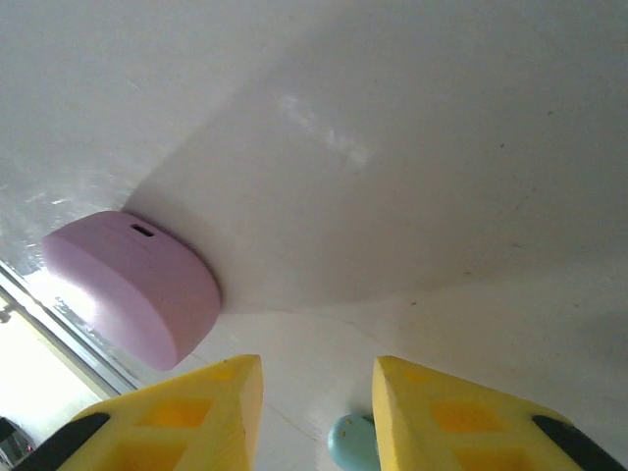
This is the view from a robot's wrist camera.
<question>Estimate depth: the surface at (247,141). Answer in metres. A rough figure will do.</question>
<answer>That's 0.09 metres.</answer>
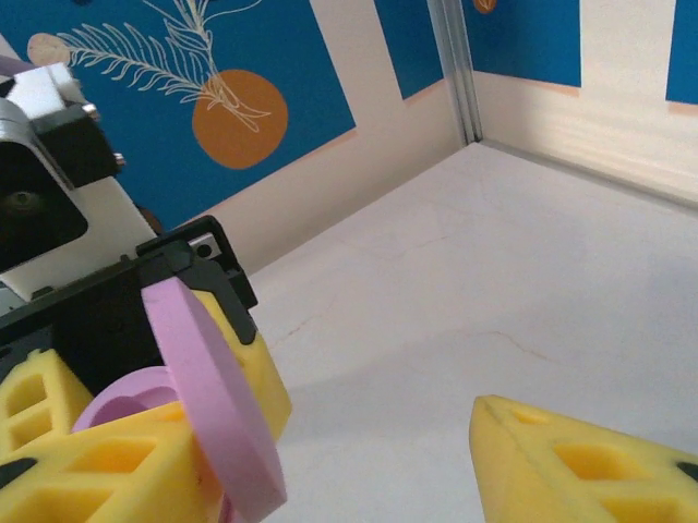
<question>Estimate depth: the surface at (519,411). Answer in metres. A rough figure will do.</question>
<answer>That's 0.08 metres.</answer>
